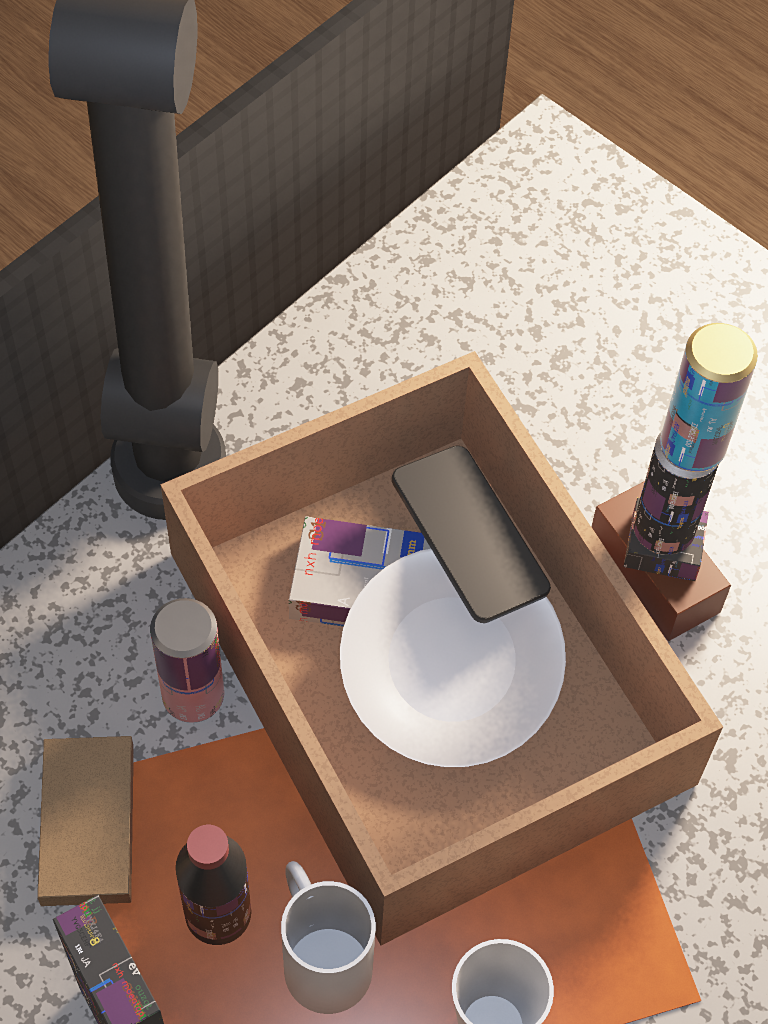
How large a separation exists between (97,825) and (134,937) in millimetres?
94

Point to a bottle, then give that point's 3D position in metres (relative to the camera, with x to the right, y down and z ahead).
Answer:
[213,886], at (-0.127, 0.278, 1.429)

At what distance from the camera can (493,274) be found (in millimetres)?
1874

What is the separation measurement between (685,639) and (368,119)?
59.3 cm

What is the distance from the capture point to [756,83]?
3.023 meters

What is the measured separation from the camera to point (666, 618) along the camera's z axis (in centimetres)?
165.8

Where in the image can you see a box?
[86, 821]

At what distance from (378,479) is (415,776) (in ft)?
0.951

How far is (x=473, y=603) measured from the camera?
1597mm

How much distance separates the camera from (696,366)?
1404mm

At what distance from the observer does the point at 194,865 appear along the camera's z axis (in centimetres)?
142.1

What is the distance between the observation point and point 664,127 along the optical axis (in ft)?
9.754

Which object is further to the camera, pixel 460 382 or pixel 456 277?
pixel 456 277

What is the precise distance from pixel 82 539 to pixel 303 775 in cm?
32.7

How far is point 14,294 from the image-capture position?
5.184ft

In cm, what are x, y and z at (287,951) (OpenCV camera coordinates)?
(-7.1, 32.5, 142.3)

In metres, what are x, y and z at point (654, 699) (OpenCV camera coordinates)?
(0.223, 0.154, 1.586)

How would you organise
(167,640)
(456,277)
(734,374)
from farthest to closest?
1. (456,277)
2. (167,640)
3. (734,374)

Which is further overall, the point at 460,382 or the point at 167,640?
the point at 460,382
